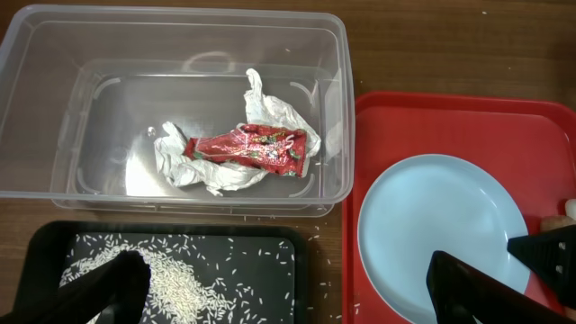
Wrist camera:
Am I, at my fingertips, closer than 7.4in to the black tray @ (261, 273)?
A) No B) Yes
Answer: A
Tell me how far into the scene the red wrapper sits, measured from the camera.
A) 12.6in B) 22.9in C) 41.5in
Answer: A
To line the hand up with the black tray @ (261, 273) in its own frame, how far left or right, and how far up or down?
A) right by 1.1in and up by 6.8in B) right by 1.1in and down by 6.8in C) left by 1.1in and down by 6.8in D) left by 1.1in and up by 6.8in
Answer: C
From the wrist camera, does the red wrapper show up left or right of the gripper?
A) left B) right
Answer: A
